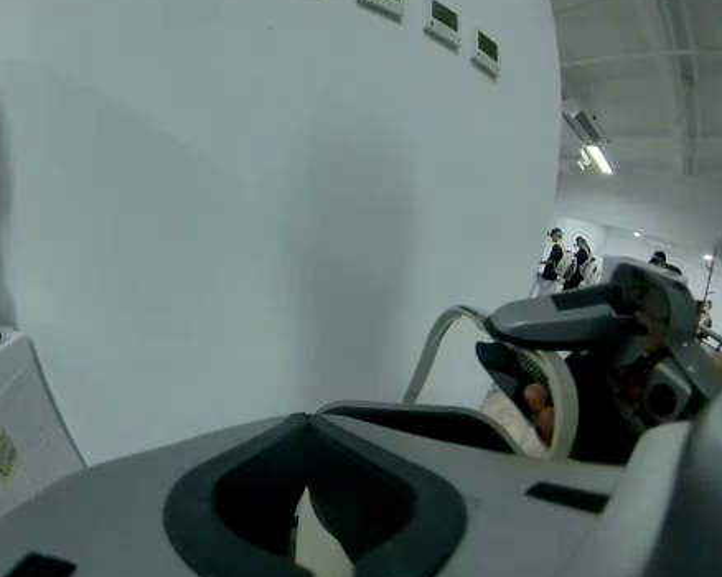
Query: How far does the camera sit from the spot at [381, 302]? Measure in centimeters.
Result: 48.5 centimeters.
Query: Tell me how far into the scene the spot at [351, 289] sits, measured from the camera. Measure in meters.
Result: 0.444 meters.
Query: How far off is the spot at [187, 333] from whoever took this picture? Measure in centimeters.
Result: 32.8 centimeters.
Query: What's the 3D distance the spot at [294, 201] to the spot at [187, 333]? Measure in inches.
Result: 10.7 inches.
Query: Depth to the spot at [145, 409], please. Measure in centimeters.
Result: 32.2 centimeters.
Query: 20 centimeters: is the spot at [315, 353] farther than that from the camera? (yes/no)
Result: Yes.
